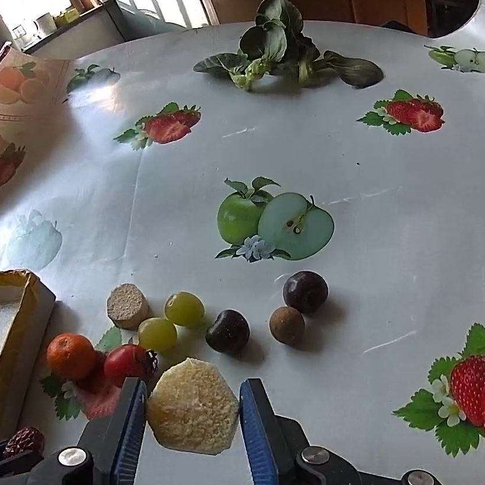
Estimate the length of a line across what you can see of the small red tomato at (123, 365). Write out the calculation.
Physical span ≈ 3.6 cm
Edge pixels: (103, 370), (156, 357)
Span in the image = sqrt((156 - 103)^2 + (370 - 357)^2) = 55 px
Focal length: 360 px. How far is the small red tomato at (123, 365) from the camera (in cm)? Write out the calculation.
Depth = focal length * physical span / span in the image = 360 * 3.6 / 55 = 23.6 cm
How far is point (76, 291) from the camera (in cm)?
30.9
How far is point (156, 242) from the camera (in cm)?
30.0
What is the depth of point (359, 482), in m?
0.064
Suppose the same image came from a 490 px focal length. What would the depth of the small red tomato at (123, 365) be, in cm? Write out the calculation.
Depth = focal length * physical span / span in the image = 490 * 3.6 / 55 = 32.1 cm
